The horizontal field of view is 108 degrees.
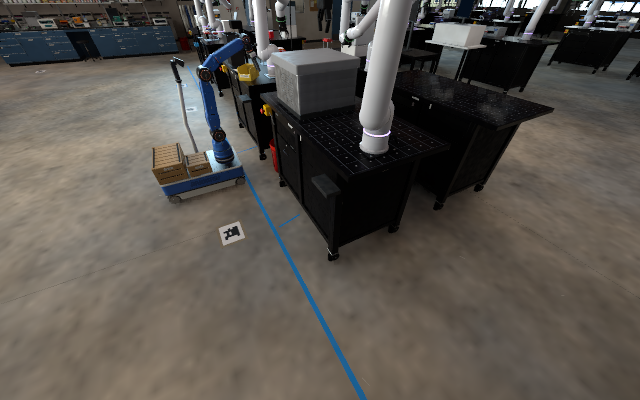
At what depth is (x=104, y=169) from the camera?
3051mm

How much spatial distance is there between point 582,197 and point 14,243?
5.793 metres

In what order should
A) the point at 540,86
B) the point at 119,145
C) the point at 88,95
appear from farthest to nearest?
the point at 540,86 > the point at 88,95 > the point at 119,145

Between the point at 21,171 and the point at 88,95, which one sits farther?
the point at 88,95

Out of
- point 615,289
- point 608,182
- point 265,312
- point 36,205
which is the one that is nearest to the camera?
point 265,312

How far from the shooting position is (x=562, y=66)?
748.3 centimetres

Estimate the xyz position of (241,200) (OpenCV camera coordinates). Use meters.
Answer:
(-0.869, 0.006, 2.597)

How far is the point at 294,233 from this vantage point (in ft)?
7.349

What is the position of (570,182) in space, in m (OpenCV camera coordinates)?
(3.052, -0.213, 2.857)

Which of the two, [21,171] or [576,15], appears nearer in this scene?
[21,171]

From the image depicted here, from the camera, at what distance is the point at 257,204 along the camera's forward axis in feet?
8.360

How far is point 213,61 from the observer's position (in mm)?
2094

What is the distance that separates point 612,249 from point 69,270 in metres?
4.700

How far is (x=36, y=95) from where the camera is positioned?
5262 millimetres

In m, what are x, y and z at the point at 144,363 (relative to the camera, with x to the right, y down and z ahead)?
(-1.085, 1.011, 1.450)

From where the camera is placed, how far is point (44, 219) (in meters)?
2.373

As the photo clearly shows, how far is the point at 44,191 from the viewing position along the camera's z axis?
8.888ft

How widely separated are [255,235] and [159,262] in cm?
81.2

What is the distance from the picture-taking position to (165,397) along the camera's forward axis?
132.8 cm

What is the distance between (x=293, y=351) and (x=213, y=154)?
2294mm

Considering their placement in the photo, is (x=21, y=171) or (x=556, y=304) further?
(x=21, y=171)

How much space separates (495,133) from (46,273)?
158.05 inches

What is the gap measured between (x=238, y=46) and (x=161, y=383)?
2594mm
